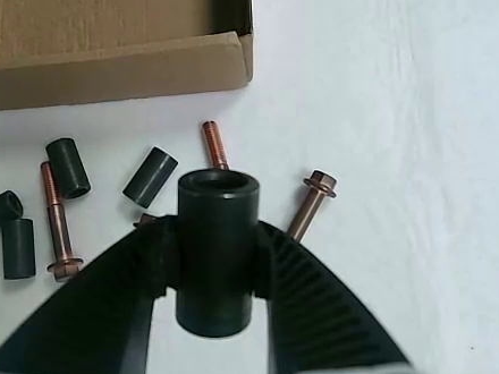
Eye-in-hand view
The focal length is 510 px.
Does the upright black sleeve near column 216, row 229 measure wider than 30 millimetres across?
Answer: no
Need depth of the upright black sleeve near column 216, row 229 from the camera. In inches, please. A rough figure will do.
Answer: Estimated at 5 inches.
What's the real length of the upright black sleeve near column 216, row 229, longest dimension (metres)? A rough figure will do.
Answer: Looks like 0.04 metres.
